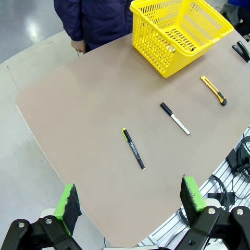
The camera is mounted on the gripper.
**Guess how far point column 242, row 54 is from the lens.**
809 millimetres

**Guess how far point column 200, row 149 is from the lens.**
588 millimetres

**Estimate the camera's range to the marker at column 175, row 118.**
603 millimetres

**What's the camera depth reading for point column 172, row 78?**
662 millimetres

**What distance separates point column 109, row 37 from the camera?**
797 millimetres

**Of point column 166, row 67 and point column 49, row 179, which has the smaller depth?**
point column 166, row 67

